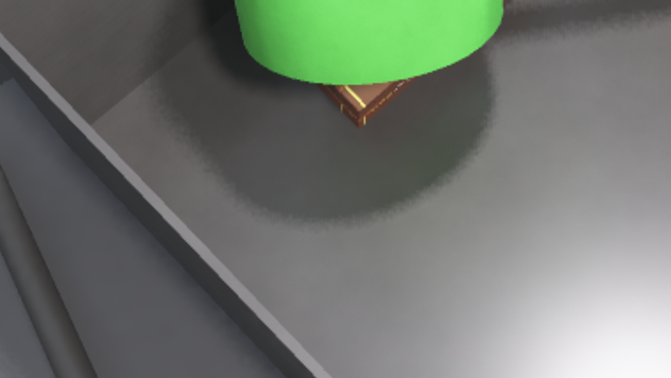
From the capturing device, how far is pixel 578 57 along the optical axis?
941mm

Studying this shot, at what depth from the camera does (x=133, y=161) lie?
3.213 feet

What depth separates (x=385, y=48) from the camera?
2.493ft

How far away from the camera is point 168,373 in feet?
2.951

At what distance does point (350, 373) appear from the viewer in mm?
868

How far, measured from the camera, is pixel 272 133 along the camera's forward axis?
3.167ft

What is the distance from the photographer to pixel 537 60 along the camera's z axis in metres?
0.946

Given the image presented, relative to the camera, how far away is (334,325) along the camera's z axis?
0.886 m
